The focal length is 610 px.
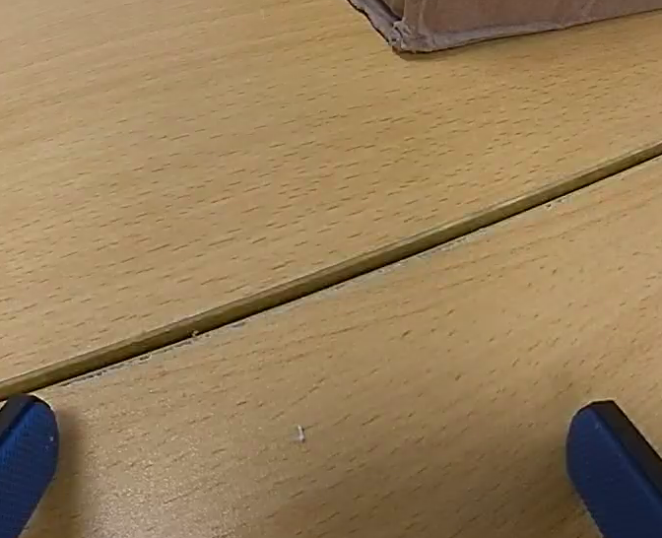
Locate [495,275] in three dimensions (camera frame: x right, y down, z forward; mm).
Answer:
(39, 2, 140)

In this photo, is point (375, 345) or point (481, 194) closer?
point (375, 345)

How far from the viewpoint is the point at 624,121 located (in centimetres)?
16.9

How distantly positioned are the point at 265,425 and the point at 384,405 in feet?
0.08

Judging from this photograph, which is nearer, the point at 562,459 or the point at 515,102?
the point at 562,459

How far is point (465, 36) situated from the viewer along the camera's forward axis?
0.576 ft

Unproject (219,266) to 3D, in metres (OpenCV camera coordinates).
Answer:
(-0.026, 0.000, 0.138)

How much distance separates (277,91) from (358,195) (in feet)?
0.14

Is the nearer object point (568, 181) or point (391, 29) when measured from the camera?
point (568, 181)

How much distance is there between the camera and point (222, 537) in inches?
4.23

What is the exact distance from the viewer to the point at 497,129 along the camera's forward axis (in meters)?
0.16

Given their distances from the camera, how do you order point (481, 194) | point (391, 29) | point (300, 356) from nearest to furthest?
point (300, 356)
point (481, 194)
point (391, 29)

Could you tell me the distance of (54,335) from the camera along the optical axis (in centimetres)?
12.7

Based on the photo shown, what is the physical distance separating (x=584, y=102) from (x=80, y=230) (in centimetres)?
15.1

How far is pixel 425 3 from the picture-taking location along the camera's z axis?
6.16 inches

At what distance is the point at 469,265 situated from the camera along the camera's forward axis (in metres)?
0.14

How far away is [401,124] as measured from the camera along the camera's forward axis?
0.533 feet

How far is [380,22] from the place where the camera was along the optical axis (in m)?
0.18

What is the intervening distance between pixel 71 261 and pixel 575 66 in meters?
0.16

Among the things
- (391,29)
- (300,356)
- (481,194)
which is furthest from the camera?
(391,29)

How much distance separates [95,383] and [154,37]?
0.12 meters

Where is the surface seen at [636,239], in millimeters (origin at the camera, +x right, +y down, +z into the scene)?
(82, -6, 147)

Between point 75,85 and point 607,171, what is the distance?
0.16 metres
